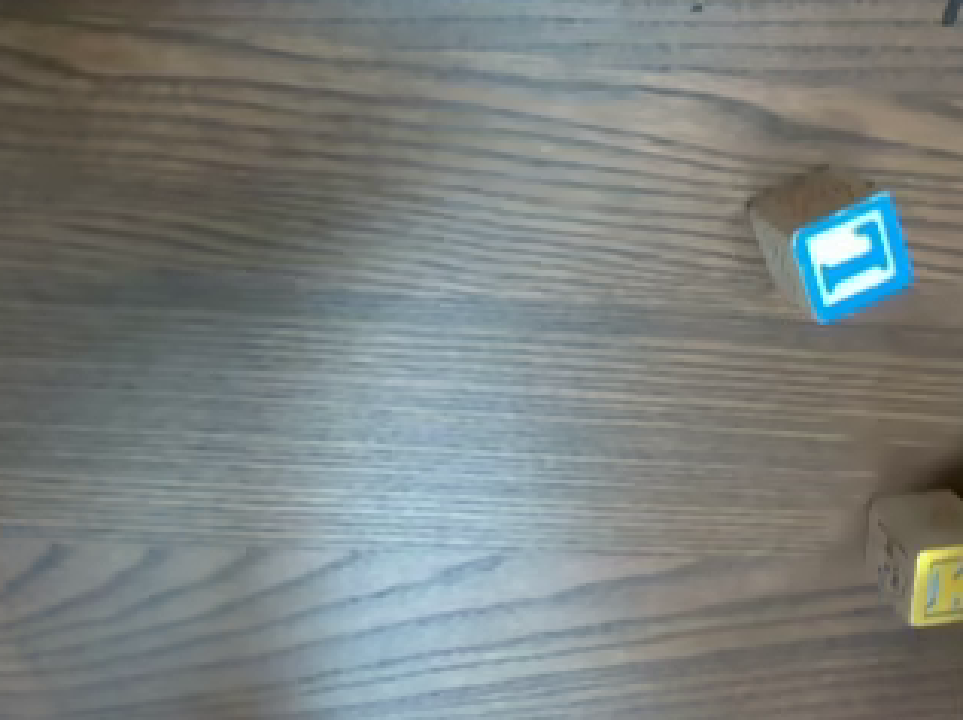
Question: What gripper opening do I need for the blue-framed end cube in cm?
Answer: My estimate is 3.0 centimeters.

